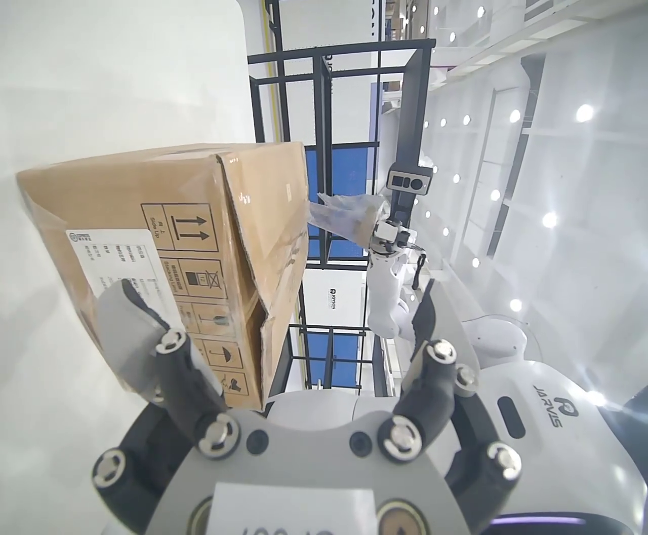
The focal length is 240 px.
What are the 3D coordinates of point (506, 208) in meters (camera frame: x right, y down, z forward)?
(3.878, -1.248, 4.606)

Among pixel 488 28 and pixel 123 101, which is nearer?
pixel 123 101

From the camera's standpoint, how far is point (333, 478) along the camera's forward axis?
5.2 centimetres

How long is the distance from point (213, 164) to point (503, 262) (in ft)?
20.264

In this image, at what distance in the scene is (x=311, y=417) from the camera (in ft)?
1.635

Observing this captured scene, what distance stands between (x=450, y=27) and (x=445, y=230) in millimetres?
4008

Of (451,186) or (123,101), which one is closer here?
(123,101)

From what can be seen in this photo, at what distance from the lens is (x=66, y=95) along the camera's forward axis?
0.181 m

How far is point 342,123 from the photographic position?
8.709 ft

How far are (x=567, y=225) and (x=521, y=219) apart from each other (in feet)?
2.682

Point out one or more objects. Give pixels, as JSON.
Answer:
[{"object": "tape", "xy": [345, 219]}]

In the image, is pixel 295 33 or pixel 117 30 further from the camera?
pixel 295 33

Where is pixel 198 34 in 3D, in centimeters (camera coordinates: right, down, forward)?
(-17.6, -37.5, 35.6)

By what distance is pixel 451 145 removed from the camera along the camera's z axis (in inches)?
218.36

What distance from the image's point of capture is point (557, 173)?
3.649 m

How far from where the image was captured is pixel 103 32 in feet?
0.673

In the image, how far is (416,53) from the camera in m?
0.754

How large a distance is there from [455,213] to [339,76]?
5.783 meters
